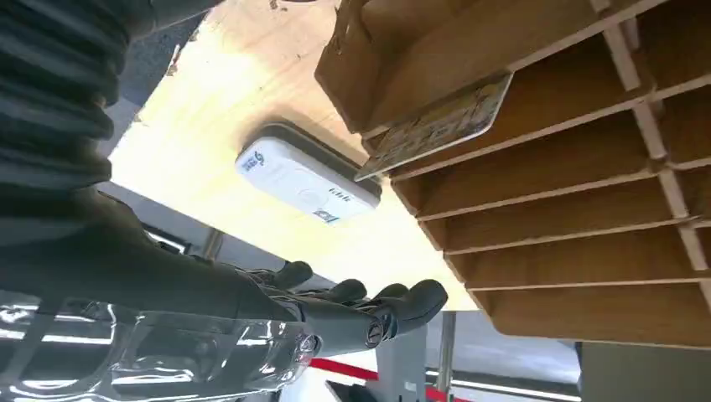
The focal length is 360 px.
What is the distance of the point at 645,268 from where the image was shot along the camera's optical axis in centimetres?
14.5

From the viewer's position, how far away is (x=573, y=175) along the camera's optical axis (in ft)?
0.45

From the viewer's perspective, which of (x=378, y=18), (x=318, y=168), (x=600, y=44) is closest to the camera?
(x=600, y=44)

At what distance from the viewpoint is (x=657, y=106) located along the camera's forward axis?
118mm

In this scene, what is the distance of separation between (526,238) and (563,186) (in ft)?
0.11

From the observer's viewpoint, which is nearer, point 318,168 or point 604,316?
point 604,316

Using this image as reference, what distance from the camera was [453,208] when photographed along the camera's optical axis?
0.17 m

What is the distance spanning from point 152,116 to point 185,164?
7.6 centimetres

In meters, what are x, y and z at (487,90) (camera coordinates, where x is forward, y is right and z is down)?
(0.121, 0.044, -0.038)

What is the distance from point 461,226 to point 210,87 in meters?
0.21

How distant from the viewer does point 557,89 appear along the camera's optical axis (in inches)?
5.19

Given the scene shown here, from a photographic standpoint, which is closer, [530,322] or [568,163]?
[568,163]

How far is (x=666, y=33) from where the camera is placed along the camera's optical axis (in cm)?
11.5

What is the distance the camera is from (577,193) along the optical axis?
0.517 feet

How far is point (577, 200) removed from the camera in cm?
15.6

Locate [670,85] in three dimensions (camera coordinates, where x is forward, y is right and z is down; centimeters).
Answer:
(10.4, 9.1, -3.4)

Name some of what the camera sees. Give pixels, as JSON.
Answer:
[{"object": "card", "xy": [437, 126]}]

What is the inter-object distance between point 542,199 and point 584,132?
0.122 feet
